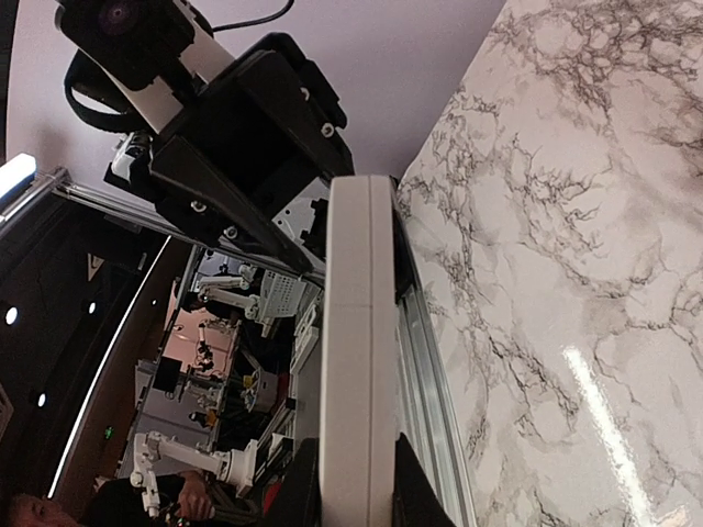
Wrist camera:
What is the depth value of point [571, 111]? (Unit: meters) roughly 0.301 meters
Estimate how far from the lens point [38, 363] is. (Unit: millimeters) roughly 3187 millimeters
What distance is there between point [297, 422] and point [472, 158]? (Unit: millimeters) roughly 651 millimeters
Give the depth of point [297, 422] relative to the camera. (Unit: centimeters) roughly 79.0 centimeters
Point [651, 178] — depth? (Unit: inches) roughly 7.9 inches
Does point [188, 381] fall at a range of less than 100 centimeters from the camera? no
